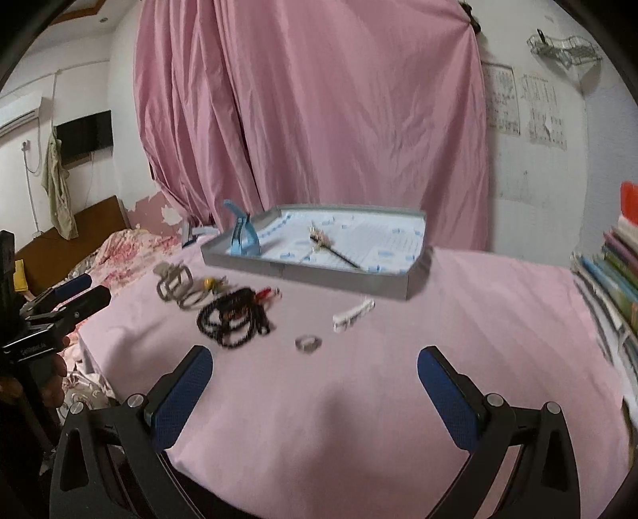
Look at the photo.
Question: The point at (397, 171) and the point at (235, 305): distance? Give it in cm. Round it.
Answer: 72 centimeters

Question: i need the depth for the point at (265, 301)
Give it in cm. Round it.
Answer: 29 centimeters

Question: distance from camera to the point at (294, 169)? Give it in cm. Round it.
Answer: 94 centimeters

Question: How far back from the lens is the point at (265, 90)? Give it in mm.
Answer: 752 millimeters

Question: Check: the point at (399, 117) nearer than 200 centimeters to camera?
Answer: Yes

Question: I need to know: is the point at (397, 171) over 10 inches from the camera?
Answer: Yes

